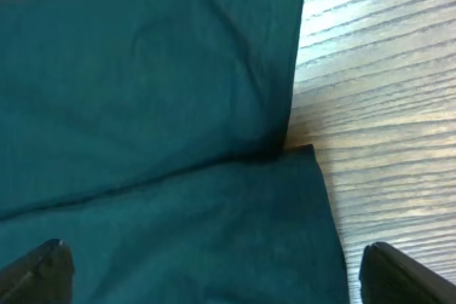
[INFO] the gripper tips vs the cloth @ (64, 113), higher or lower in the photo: lower
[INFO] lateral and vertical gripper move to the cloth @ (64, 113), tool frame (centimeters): 12.0 left / 5.3 down
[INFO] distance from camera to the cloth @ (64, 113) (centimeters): 30.9
